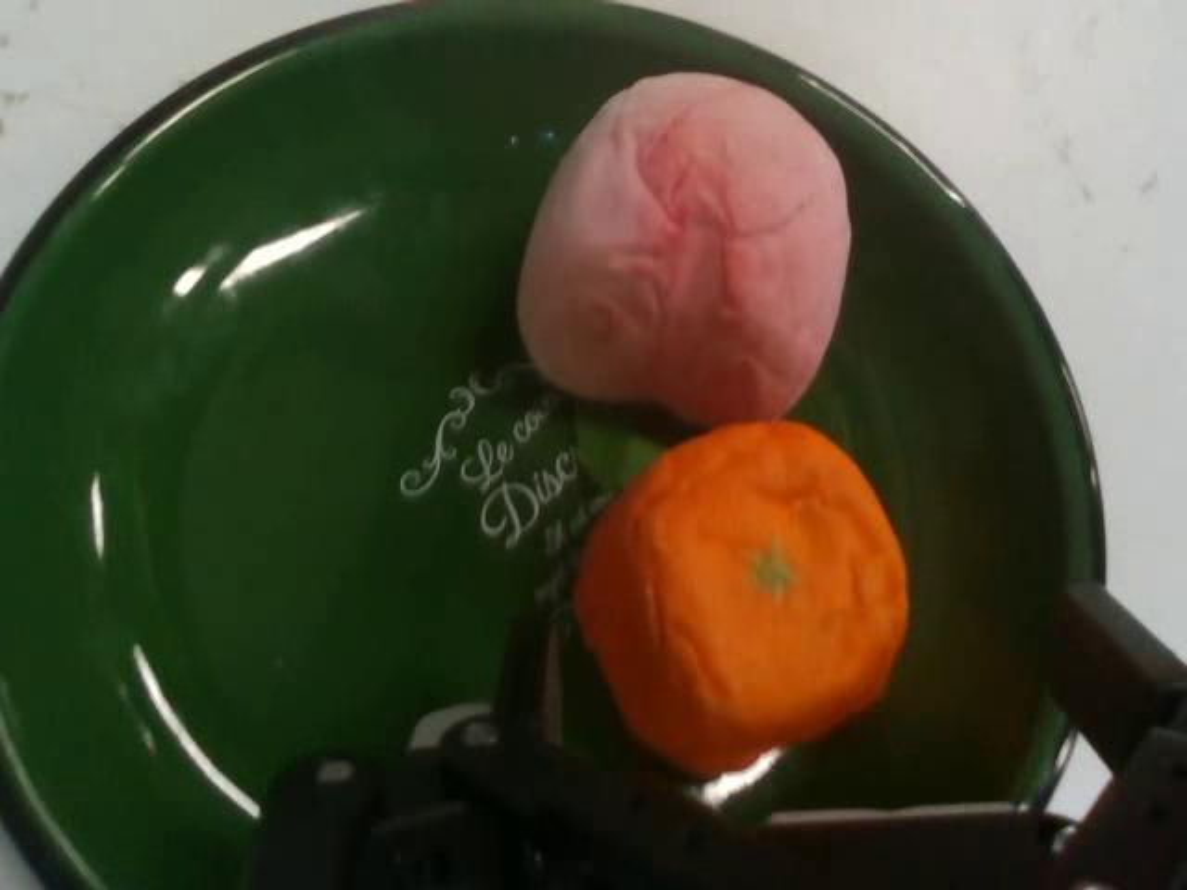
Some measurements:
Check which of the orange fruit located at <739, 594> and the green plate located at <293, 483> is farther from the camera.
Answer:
The green plate.
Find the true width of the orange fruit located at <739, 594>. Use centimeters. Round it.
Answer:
6 centimeters.
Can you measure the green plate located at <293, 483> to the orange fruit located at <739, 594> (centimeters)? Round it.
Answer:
10 centimeters.
